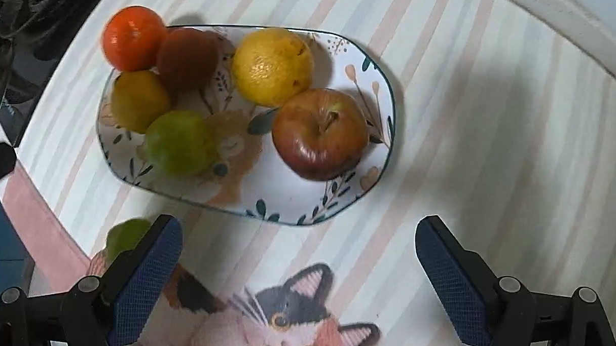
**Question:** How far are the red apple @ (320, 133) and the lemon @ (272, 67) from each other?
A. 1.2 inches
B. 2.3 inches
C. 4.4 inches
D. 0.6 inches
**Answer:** B

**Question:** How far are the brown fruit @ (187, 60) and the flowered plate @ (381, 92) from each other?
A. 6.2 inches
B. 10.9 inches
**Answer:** A

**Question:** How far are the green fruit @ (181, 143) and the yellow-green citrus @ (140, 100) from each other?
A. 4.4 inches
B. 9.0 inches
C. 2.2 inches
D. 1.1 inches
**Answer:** C

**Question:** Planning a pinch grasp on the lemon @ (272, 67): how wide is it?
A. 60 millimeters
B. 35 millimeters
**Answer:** A

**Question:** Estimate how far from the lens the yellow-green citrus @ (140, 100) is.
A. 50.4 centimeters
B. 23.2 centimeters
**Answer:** B

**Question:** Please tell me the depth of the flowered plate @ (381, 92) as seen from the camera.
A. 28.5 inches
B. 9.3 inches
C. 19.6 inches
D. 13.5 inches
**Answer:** B

